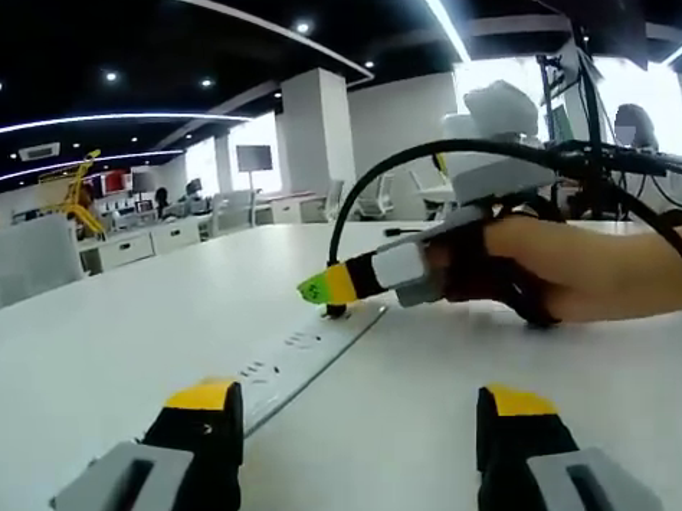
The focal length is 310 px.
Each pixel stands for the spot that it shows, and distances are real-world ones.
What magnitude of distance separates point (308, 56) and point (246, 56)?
0.840m

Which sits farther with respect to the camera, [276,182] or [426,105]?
[276,182]

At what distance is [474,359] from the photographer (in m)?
0.170

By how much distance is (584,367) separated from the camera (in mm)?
128

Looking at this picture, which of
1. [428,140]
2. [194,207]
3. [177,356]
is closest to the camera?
[177,356]

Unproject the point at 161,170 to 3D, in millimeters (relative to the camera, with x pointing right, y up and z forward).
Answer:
(-4074, 1854, 5836)

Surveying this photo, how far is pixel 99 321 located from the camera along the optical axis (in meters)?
0.268

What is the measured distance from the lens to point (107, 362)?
187mm

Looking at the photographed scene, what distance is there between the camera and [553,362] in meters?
0.144

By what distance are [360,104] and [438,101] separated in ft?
4.550

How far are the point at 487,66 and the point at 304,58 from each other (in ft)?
8.494

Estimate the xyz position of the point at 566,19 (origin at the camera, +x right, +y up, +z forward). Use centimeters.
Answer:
(258.8, 269.4, 194.5)

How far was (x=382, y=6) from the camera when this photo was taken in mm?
2359

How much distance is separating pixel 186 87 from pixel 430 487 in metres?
4.911

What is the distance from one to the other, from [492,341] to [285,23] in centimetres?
353.5

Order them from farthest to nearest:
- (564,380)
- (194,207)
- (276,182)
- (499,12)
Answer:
(276,182) > (194,207) > (499,12) > (564,380)

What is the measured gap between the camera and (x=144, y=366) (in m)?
0.186

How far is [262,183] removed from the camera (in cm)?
565.4

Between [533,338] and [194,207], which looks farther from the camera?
[194,207]

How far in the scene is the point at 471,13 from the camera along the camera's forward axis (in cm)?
229.9

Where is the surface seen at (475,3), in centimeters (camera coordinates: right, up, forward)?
(136.8, 258.2, 209.8)

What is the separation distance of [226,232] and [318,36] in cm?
255.2

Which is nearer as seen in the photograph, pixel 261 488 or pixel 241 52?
pixel 261 488
